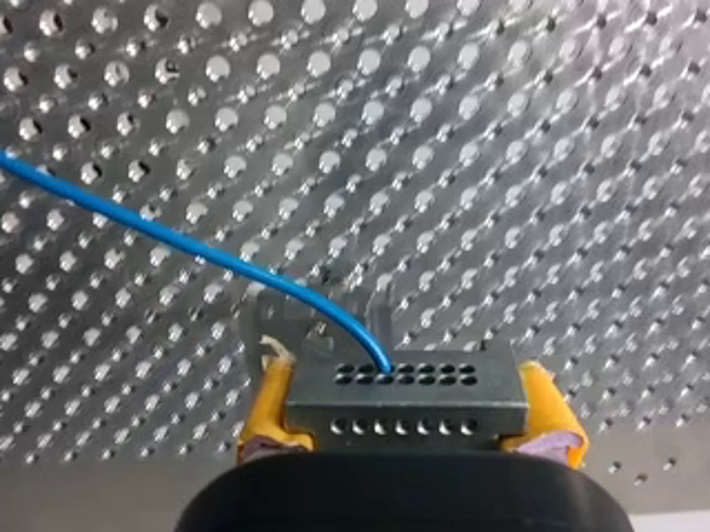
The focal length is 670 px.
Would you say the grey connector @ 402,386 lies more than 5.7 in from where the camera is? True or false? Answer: False.
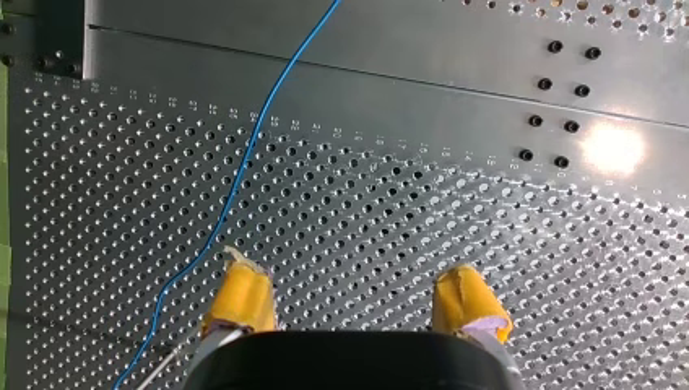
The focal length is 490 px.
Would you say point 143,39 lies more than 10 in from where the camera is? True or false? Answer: True.
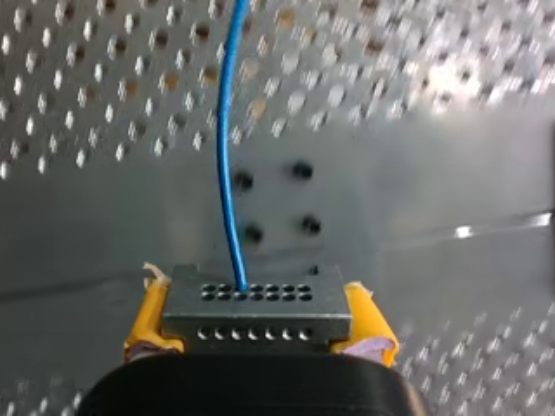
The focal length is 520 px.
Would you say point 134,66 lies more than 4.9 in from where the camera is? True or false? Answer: True.
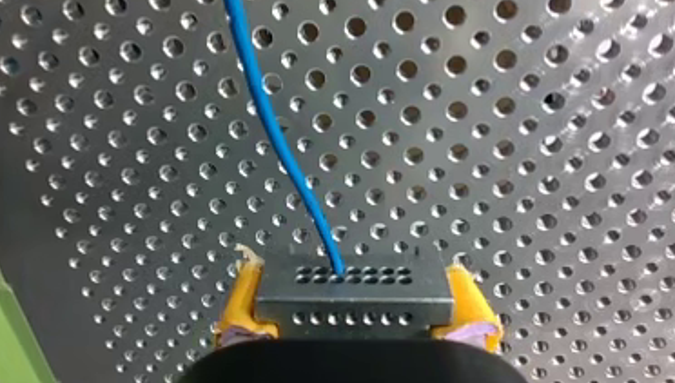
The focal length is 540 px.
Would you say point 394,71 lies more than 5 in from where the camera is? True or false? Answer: True.
